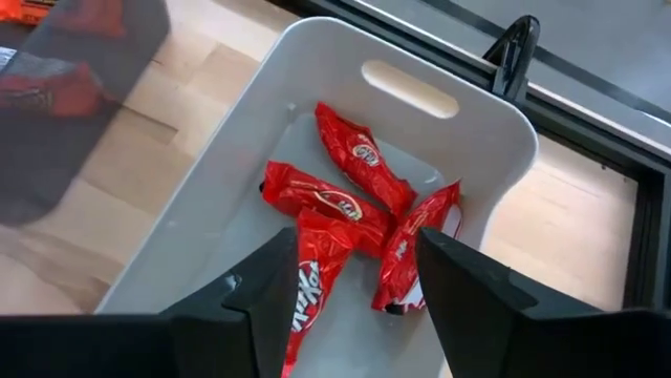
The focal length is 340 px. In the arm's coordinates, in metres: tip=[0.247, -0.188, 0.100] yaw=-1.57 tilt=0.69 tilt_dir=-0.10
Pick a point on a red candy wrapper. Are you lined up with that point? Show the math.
Red candy wrapper: pixel (319, 275)
Spot straight below the gripper: (338, 269)
Offset right in the image ≈ -0.011 m
Offset up in the image ≈ -0.004 m
Image right, in the arm's axes = (cos(yaw), sin(yaw)) = (cos(-1.57), sin(-1.57)) = (0.001, -1.000)
Image up, in the arm's axes = (-sin(yaw), cos(yaw)) = (1.000, 0.001)
Move = offset right × image right + offset up × image up = -0.011 × (0.001, -1.000) + (-0.004) × (1.000, 0.001) = (-0.004, 0.011) m
Goal = tip + move = (0.247, -0.188) + (-0.004, 0.011) = (0.243, -0.177) m
Length of the move = √((-0.004)² + 0.011²) = 0.012 m
Lined up (within 0.02 m)? 0.012 < 0.02, so yes
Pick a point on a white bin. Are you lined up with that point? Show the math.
White bin: pixel (419, 100)
Spot straight below the gripper: (338, 269)
Offset right in the image ≈ 0.045 m
Offset up in the image ≈ 0.095 m
Image right, in the arm's axes = (cos(yaw), sin(yaw)) = (cos(-1.57), sin(-1.57)) = (0.001, -1.000)
Image up, in the arm's axes = (-sin(yaw), cos(yaw)) = (1.000, 0.001)
Move = offset right × image right + offset up × image up = 0.045 × (0.001, -1.000) + 0.095 × (1.000, 0.001) = (0.095, -0.045) m
Goal = tip + move = (0.247, -0.188) + (0.095, -0.045) = (0.342, -0.233) m
Length of the move = √(0.095² + (-0.045)²) = 0.105 m
Lined up (within 0.02 m)? 0.105 ≥ 0.02, so no
